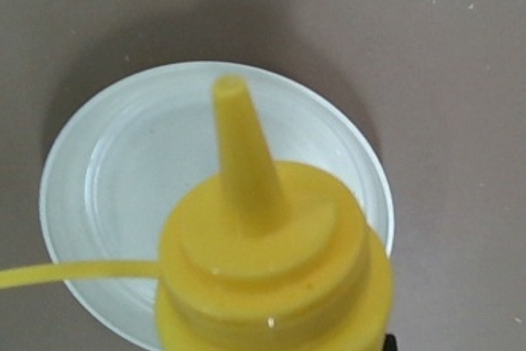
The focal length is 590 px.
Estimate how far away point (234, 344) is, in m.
0.10
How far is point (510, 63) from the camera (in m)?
0.34
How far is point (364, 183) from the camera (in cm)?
34.3
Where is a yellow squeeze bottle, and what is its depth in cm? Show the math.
Position in the image: (274, 304)
Edge pixels: (158, 283), (387, 317)
Apparent size = √((387 − 158)² + (317 − 283)²) = 232 px
Actual size ≈ 4.0 cm
Depth = focal length × actual size ÷ apparent size = 590 × 4.0 ÷ 232 = 10.2 cm
